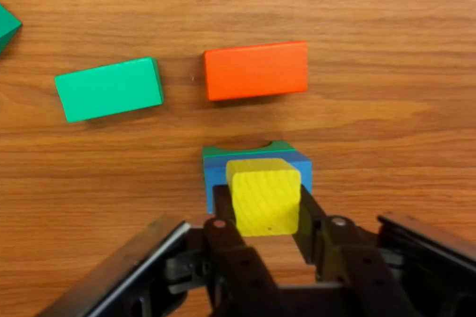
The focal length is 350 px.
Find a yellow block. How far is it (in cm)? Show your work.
Position in the image: (264, 179)
Edges: (232, 198), (300, 195)
Apparent size = √((300 − 232)² + (198 − 195)²) = 68 px
Physical size ≈ 2.9 cm
Depth = focal length × physical size ÷ apparent size = 350 × 2.9 ÷ 68 = 14.9 cm
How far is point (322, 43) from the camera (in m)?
0.231
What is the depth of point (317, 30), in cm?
22.9
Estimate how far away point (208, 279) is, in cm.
12.2
